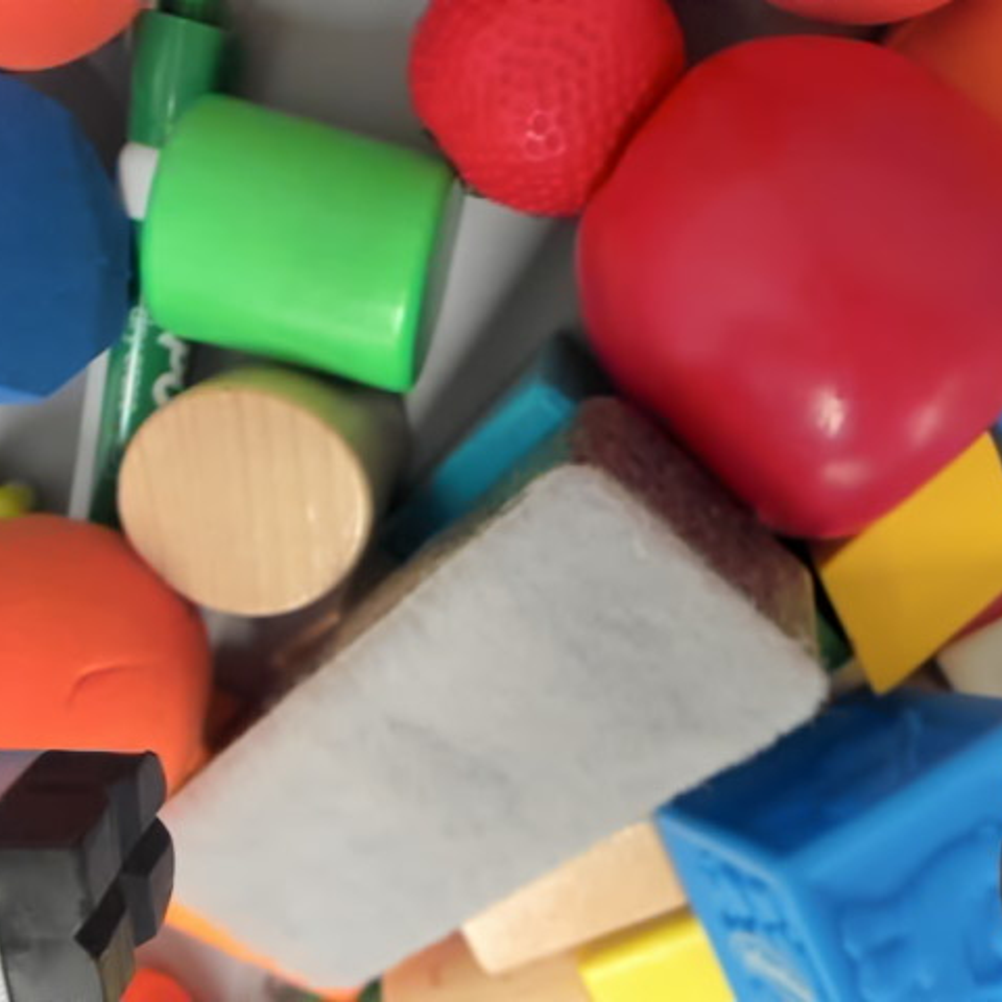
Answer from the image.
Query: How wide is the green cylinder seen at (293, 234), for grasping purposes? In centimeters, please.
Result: The span of the green cylinder seen at (293, 234) from edge to edge is 4.5 cm.
